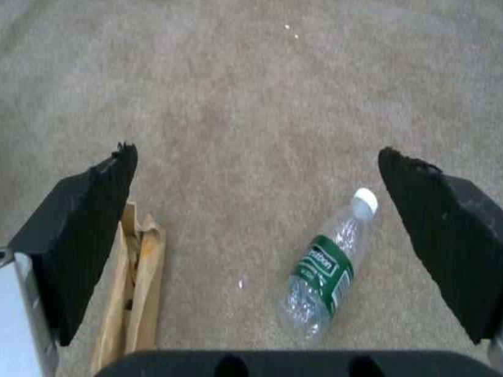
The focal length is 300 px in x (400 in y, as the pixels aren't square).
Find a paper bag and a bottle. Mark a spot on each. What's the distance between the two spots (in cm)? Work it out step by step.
Paper bag: at (134, 285), depth ≈ 37.5 cm
Bottle: at (327, 270), depth ≈ 34.6 cm
Gap across the image ≈ 23.4 cm
Depth gap = 37.5 − 34.6 = 2.9 cm
Total distance = √(gap across the image² + depth gap²) = √(23.4² + 2.9²) = 23.6 cm
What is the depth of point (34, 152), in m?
0.498
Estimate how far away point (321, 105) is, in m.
0.529
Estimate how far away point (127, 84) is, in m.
0.560
